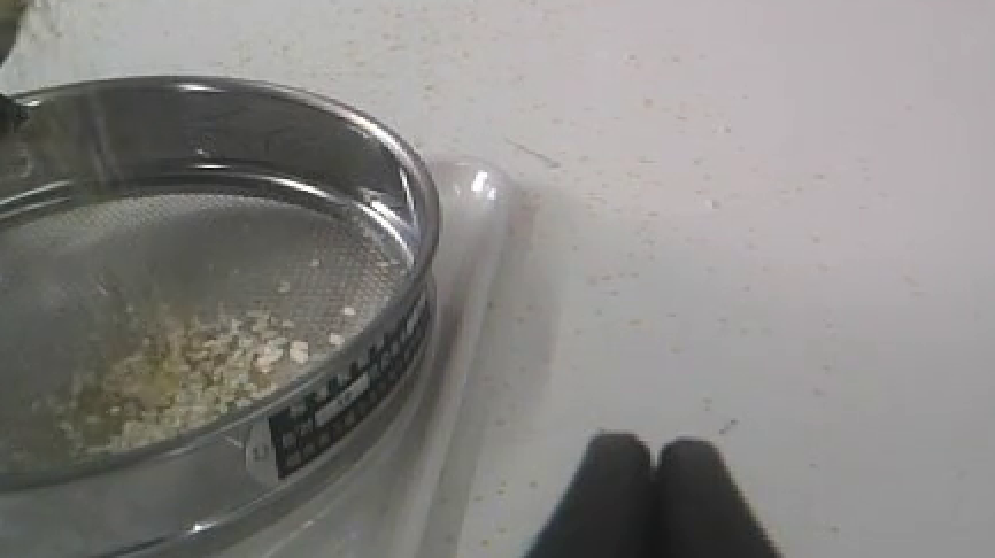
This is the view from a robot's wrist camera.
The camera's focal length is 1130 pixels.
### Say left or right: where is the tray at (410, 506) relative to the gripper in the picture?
Left.

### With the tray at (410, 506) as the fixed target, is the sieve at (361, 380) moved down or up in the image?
Down.

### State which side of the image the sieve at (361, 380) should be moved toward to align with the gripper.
Right.

